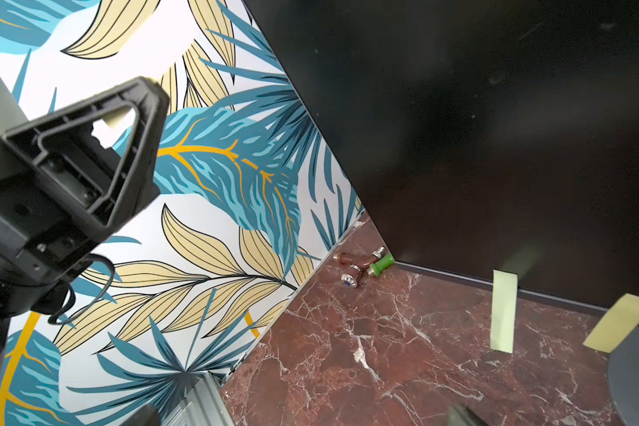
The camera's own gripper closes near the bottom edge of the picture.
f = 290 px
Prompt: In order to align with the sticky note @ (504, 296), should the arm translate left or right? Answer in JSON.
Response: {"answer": "right"}

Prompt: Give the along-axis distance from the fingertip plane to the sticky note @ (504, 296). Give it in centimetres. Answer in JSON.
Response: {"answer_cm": 17.6}

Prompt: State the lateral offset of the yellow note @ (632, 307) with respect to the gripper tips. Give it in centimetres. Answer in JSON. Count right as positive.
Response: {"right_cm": 25.4}

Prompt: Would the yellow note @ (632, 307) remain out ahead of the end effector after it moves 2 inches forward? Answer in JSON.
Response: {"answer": true}

